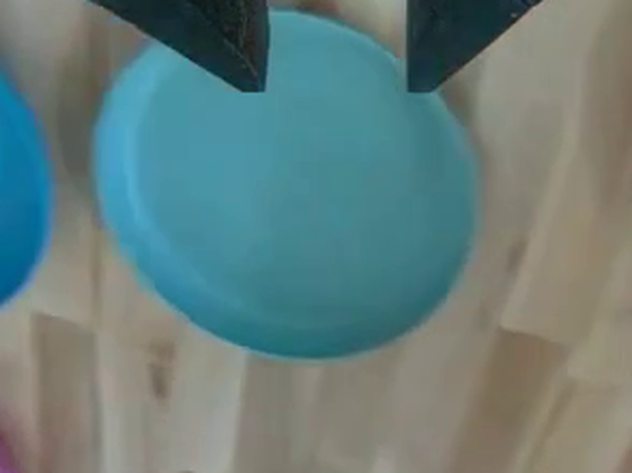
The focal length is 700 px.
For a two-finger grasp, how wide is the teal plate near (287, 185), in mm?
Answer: 187 mm
